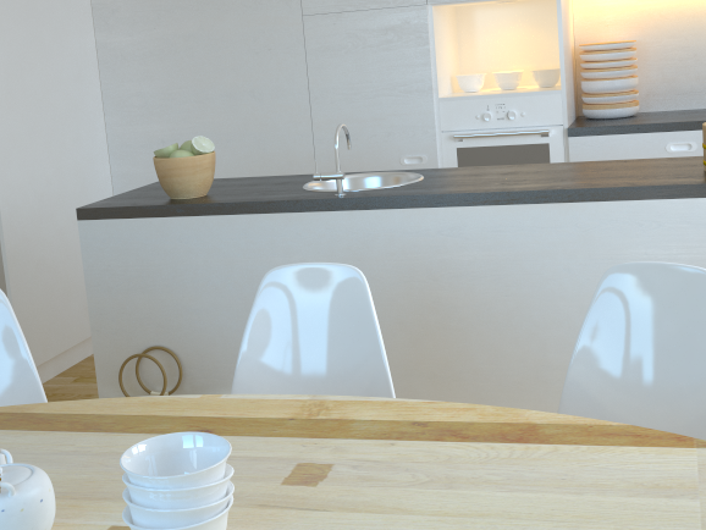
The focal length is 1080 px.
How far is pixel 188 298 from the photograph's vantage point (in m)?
3.49

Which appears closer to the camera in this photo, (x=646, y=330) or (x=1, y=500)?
(x=1, y=500)

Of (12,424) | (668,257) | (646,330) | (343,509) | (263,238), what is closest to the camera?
(343,509)

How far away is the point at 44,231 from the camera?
492 cm

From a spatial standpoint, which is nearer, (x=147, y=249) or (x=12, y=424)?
(x=12, y=424)

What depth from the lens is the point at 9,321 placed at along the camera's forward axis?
2715 mm

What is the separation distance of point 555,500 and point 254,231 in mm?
1911

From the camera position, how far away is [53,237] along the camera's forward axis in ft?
16.4

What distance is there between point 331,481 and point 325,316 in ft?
2.85

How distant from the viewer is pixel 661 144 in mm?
4707

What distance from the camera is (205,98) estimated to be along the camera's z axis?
526 centimetres

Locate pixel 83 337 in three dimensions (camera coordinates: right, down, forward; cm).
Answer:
(-129, 35, 524)

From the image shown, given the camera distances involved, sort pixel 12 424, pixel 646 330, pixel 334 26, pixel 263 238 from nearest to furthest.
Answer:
pixel 12 424 → pixel 646 330 → pixel 263 238 → pixel 334 26

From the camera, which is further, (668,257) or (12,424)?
(668,257)

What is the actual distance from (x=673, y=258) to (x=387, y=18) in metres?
2.31

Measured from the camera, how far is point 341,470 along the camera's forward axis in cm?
180

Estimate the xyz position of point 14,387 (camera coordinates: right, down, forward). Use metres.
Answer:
(-0.84, 0.30, 2.71)

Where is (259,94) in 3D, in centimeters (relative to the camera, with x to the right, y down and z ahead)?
(-45, -82, 517)

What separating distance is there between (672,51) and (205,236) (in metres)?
2.81

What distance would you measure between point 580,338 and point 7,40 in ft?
10.6

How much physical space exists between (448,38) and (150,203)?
224 cm

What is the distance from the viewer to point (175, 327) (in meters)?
3.53

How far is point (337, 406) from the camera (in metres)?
2.11
